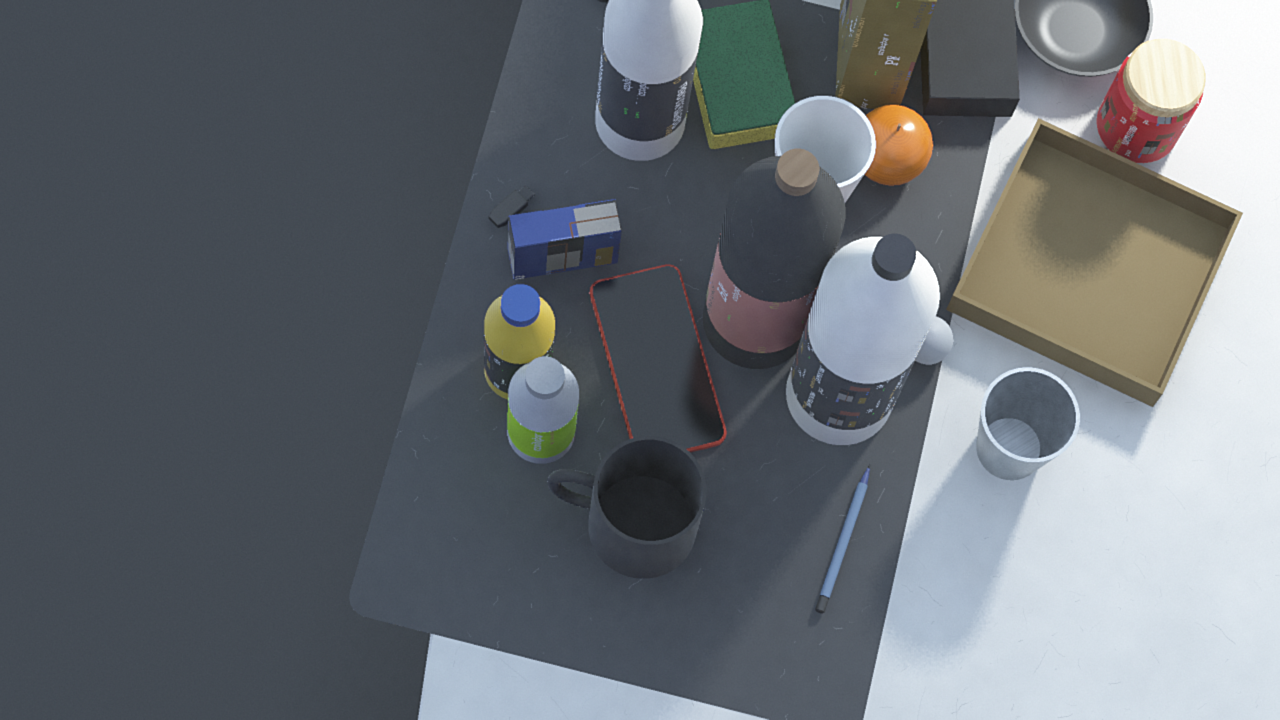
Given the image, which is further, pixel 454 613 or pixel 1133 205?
pixel 1133 205

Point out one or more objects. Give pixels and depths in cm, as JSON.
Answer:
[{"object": "jar", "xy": [1151, 100], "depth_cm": 215.4}, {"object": "pen", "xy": [842, 543], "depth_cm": 211.8}]

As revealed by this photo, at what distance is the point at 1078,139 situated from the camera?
221.8 cm

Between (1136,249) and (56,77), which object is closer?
(1136,249)

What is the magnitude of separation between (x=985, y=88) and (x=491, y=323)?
0.484 metres

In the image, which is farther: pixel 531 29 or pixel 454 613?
pixel 531 29

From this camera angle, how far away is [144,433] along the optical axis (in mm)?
2823

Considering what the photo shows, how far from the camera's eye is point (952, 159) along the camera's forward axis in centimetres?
224.3

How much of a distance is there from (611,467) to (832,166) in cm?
33.8

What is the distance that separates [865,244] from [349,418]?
1.035 meters

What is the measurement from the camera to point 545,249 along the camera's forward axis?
213.3 cm

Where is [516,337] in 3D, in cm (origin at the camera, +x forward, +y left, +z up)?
(203.4, 9.4, 1.7)

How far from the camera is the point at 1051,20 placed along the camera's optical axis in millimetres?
2287

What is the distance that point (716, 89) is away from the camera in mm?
2213

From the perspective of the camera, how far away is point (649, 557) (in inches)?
80.56

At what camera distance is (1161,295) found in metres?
2.209

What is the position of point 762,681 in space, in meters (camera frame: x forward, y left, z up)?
(2.085, -0.096, -0.252)

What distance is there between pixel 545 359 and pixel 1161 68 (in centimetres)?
56.9
